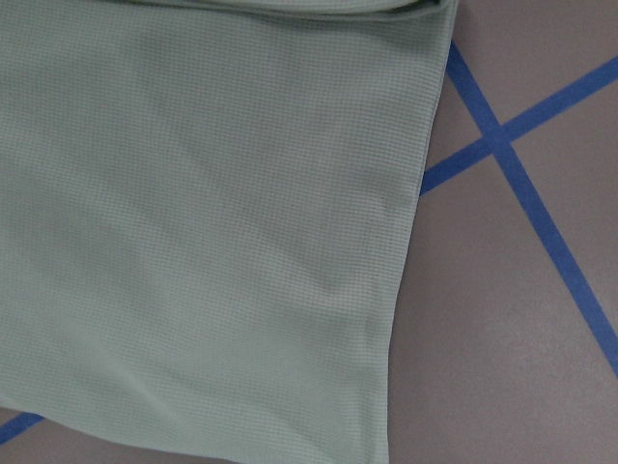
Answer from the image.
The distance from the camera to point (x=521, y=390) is 240 mm.
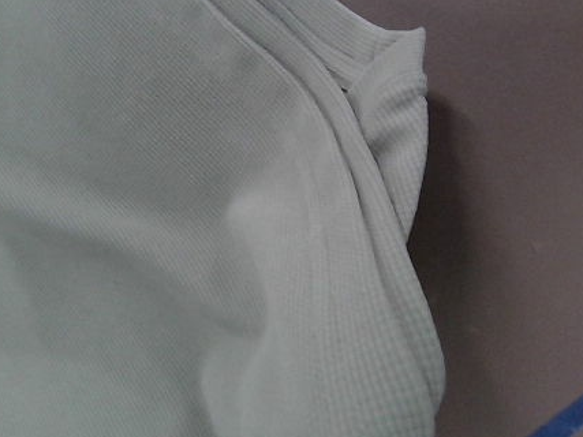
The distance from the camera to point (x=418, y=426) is 168 mm.
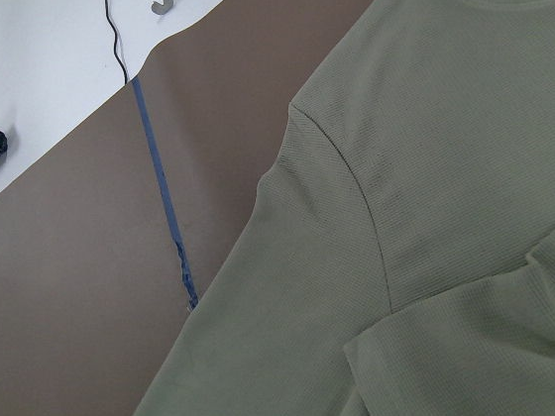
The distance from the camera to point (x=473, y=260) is 282 mm.
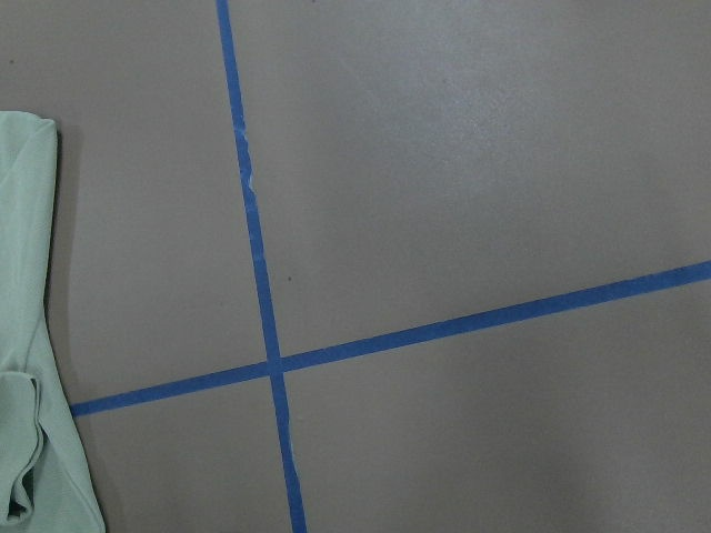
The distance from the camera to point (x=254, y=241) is 373 mm.
